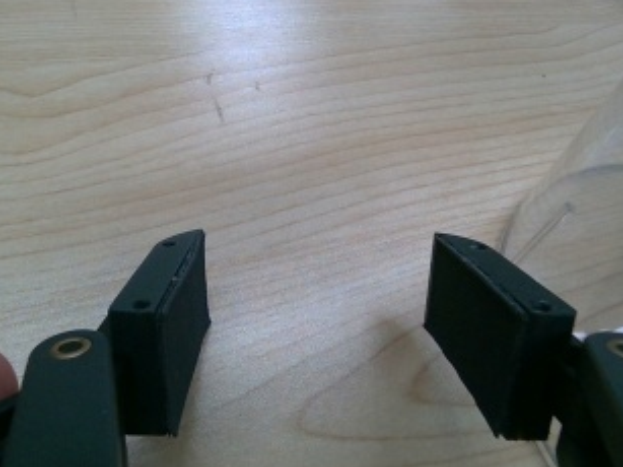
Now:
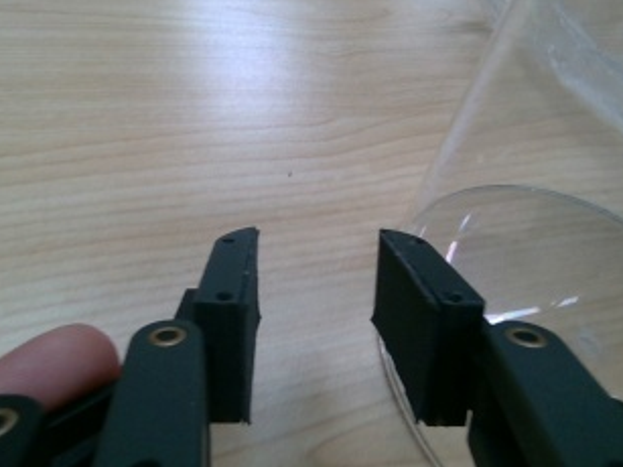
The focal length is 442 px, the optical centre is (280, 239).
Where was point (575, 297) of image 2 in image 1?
out of view
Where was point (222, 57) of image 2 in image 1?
out of view
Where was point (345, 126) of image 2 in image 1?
[568, 33]
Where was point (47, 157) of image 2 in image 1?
[325, 64]
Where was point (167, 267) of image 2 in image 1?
[481, 156]
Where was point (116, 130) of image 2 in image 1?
[372, 40]
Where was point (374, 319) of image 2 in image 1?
on the gripper
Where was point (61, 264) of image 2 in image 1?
[391, 156]
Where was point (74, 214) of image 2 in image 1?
[376, 113]
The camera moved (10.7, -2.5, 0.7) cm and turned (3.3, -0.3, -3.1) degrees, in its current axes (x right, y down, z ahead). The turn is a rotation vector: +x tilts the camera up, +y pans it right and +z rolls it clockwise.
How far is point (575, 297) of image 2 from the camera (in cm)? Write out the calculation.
Same point in image 1: out of view, so can't triangulate
Estimated depth: about 15.6 cm
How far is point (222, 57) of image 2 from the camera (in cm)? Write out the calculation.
Same point in image 1: out of view, so can't triangulate
Estimated depth: about 21.3 cm
